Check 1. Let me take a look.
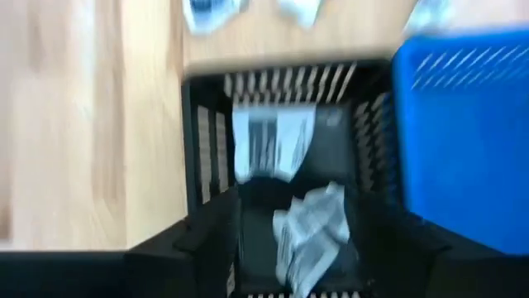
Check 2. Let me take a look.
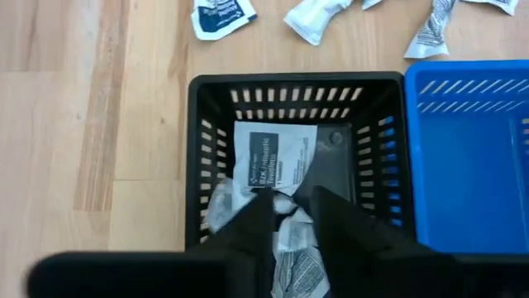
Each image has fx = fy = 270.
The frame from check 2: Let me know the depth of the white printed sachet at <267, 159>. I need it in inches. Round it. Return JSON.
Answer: {"value_in": 7}
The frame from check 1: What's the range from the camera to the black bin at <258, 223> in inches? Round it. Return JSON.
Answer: {"value_in": 7}
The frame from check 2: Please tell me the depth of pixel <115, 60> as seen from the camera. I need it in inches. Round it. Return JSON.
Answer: {"value_in": 8}
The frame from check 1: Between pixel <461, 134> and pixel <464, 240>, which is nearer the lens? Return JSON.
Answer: {"value": "pixel <464, 240>"}
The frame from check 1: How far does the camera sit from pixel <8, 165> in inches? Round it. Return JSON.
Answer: {"value_in": 8}
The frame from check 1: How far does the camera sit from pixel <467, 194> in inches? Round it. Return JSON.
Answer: {"value_in": 7}
